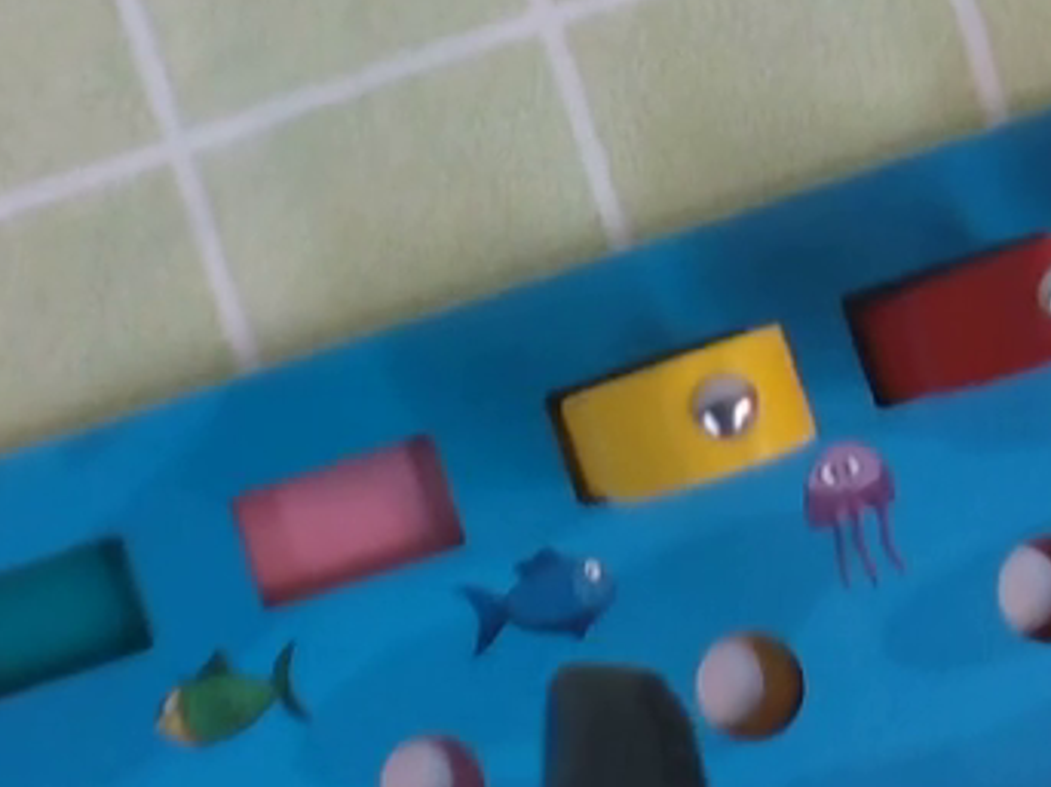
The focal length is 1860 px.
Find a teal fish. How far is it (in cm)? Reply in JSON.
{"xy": [222, 702], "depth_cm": 22.0}
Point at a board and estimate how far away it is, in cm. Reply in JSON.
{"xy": [78, 782], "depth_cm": 22.1}
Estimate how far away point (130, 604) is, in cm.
22.1
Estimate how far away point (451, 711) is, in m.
0.22
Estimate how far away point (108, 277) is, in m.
0.23
